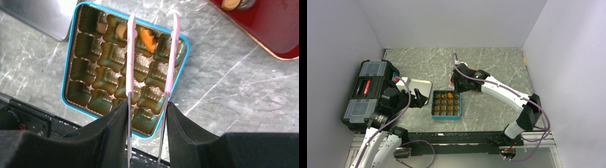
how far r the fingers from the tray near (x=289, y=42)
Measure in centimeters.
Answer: 25.2
